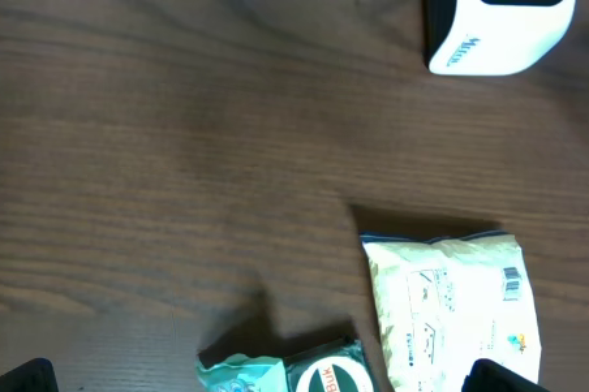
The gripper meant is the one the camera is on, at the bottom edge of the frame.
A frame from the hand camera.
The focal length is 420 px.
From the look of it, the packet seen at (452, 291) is 27.5 centimetres from the camera.
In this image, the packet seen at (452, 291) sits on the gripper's right.
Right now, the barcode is 26.7 centimetres from the gripper tips.
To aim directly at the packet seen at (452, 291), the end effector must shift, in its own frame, down.
